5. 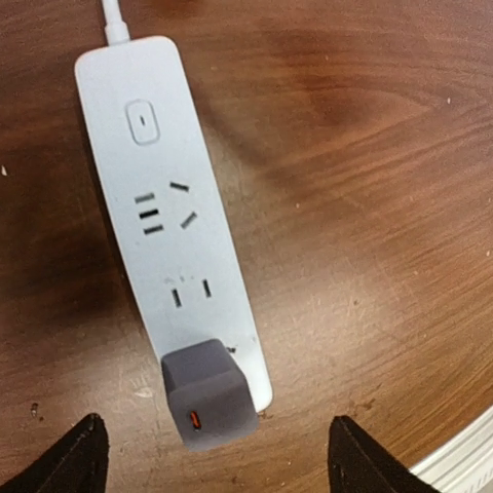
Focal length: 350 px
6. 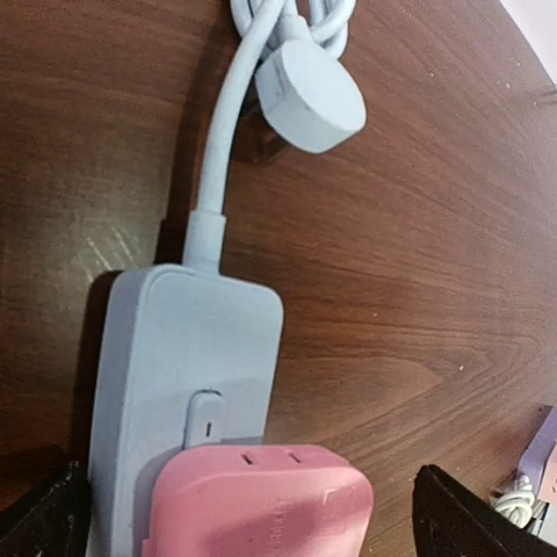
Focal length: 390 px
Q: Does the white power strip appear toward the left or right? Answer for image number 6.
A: left
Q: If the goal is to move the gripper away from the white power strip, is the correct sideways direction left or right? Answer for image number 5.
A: right
